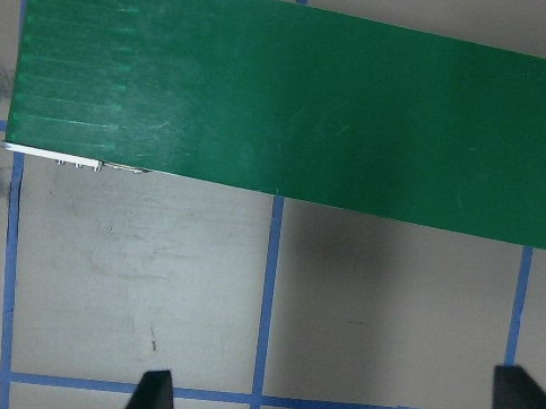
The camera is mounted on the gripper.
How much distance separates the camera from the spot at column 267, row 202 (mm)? 492 millimeters.
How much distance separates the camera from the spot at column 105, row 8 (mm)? 402 millimeters.
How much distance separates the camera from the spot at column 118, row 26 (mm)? 404 millimeters.
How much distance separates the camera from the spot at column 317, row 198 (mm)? 420 millimeters.
